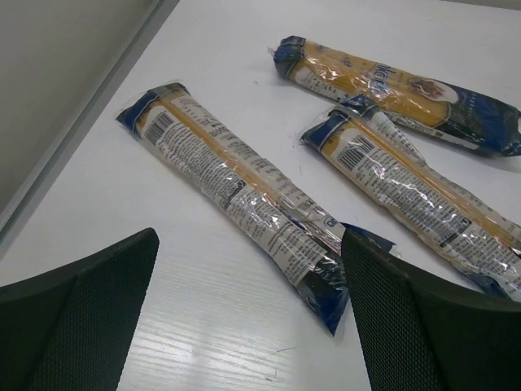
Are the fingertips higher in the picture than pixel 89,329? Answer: Yes.
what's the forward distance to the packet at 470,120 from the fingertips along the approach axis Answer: 18.5 cm.
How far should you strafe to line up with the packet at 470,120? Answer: Right: 21.8 cm.
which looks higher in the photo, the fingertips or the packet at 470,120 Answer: The packet at 470,120.
